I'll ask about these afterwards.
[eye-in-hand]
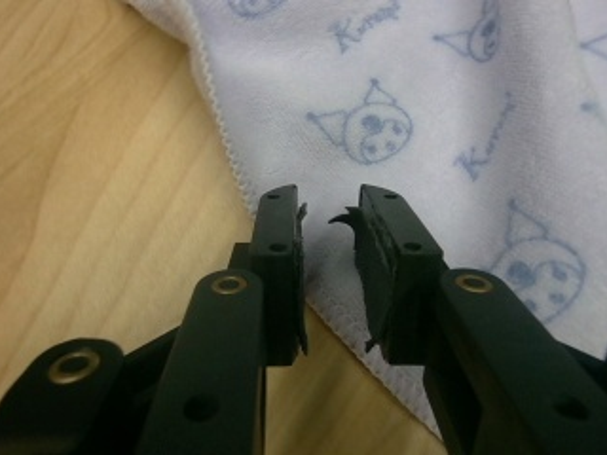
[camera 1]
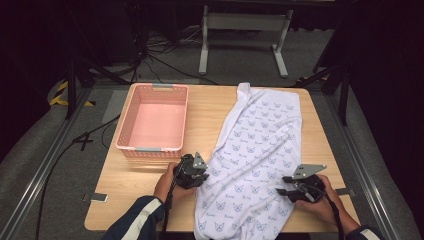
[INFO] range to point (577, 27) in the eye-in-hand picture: 0.13 m
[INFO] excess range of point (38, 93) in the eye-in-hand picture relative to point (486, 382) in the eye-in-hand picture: 0.08 m
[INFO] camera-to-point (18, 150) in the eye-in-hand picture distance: 0.13 m
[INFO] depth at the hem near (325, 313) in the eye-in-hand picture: 0.10 m
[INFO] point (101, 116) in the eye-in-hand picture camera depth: 0.13 m
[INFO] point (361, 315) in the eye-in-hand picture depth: 0.10 m
